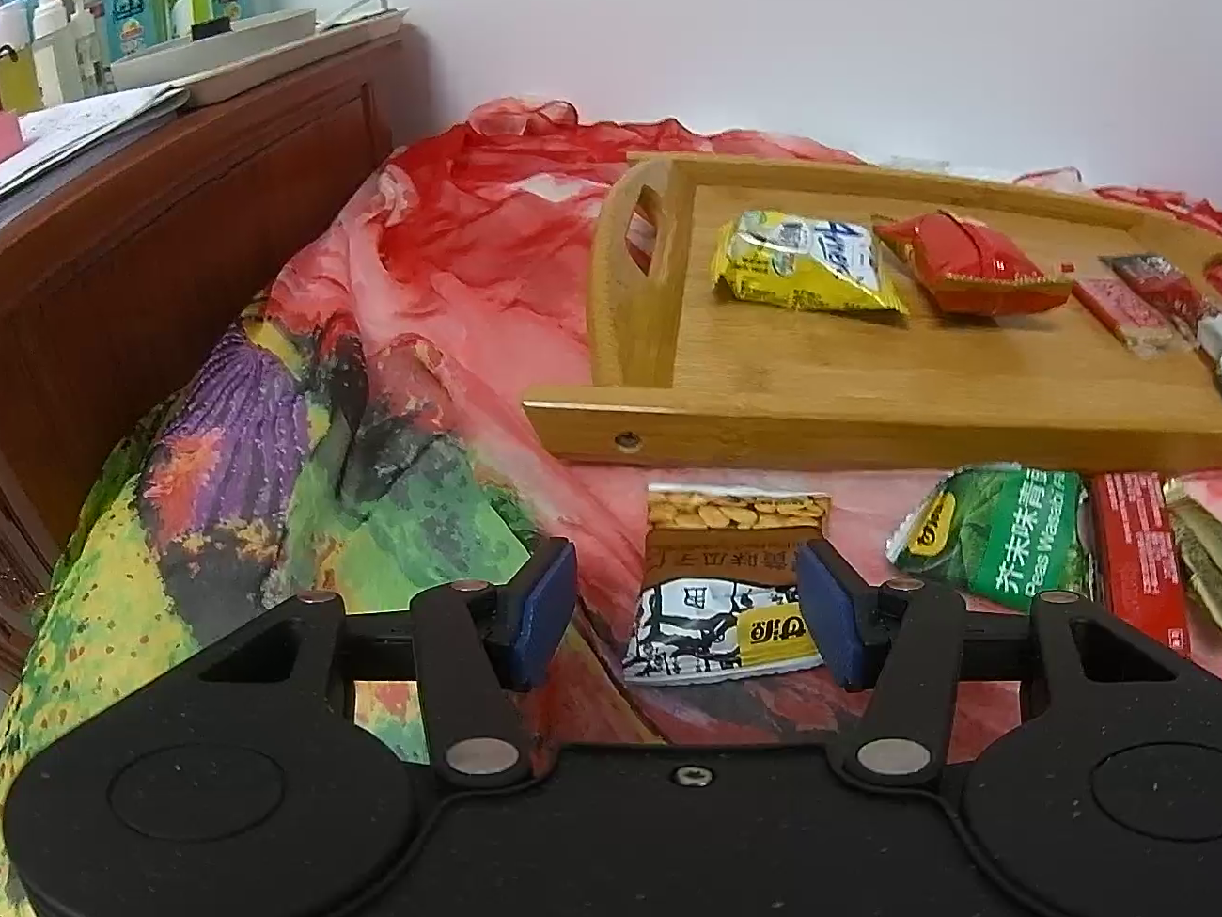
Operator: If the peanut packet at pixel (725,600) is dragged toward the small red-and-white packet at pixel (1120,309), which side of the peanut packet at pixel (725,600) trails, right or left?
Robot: left
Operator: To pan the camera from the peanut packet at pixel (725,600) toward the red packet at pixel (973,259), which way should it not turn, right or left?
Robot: left
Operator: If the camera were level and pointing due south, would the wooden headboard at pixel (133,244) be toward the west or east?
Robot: east
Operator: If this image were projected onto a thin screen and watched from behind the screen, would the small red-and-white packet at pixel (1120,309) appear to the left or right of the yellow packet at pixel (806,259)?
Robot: left
